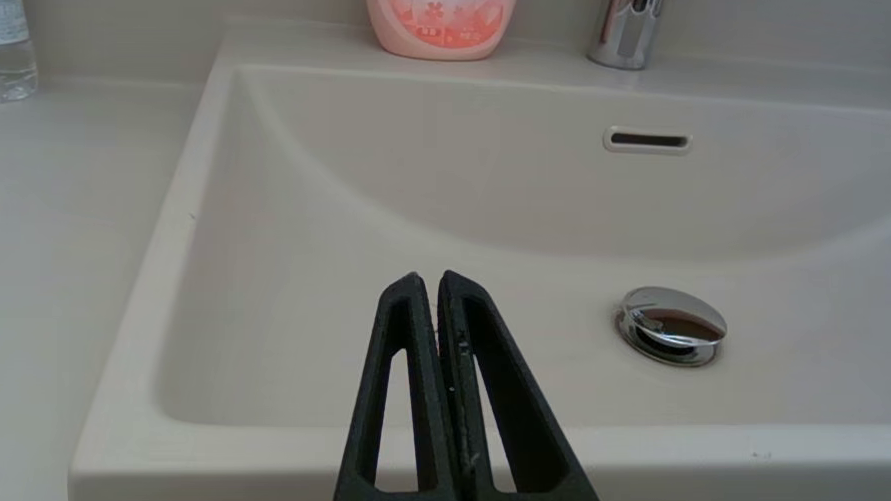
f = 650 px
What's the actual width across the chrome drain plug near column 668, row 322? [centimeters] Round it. Side to side, the width of the chrome drain plug near column 668, row 322 is about 6 centimeters.
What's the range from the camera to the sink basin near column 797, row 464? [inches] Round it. The z-distance from the camera to the sink basin near column 797, row 464 is 7 inches.
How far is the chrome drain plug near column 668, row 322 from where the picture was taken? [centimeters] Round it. The depth of the chrome drain plug near column 668, row 322 is 41 centimeters.
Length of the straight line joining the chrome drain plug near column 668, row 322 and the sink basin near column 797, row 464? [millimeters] In the real scene, the chrome drain plug near column 668, row 322 and the sink basin near column 797, row 464 are separated by 244 millimeters, point to point.
